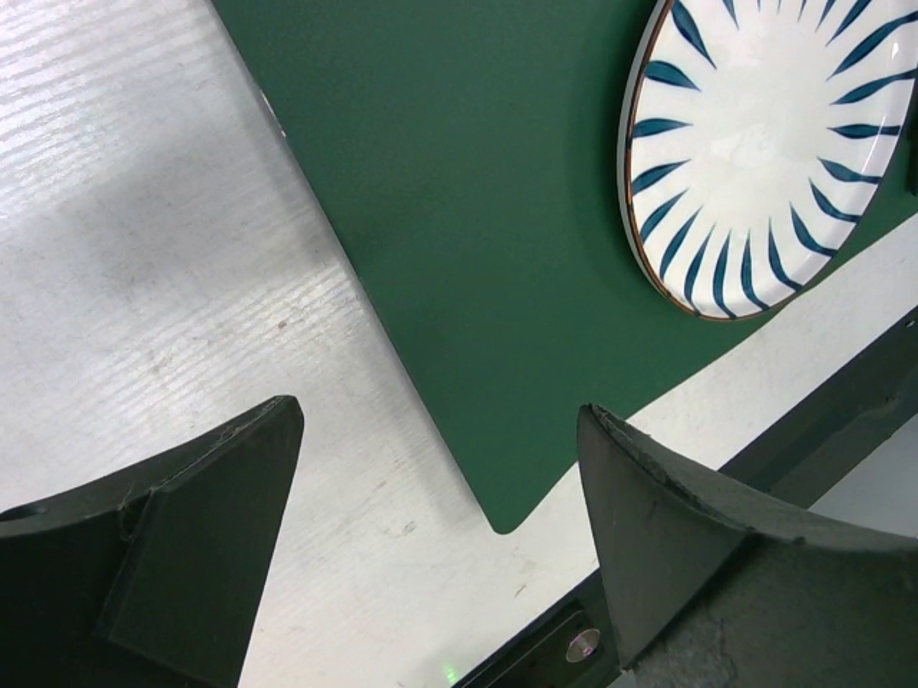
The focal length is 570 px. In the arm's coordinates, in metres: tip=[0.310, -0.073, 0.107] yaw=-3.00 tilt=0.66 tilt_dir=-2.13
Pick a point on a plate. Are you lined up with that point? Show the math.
Plate: at (763, 115)
Going straight down, the gripper lands at: (342, 310)
Offset right in the image ≈ 0.218 m
Offset up in the image ≈ 0.074 m
Image right, in the arm's axes = (cos(yaw), sin(yaw)) = (cos(-3.00), sin(-3.00)) = (-0.990, -0.141)
Image up, in the arm's axes = (-sin(yaw), cos(yaw)) = (0.141, -0.990)
Move = offset right * image right + offset up * image up = 0.218 * (-0.990, -0.141) + 0.074 * (0.141, -0.990) = (-0.205, -0.104) m
Target = tip + move = (0.310, -0.073) + (-0.205, -0.104) = (0.105, -0.177) m
Length of the move = sqrt((-0.205)^2 + (-0.104)^2) = 0.230 m
Lined up (within 0.02 m)? 0.230 >= 0.02, so no
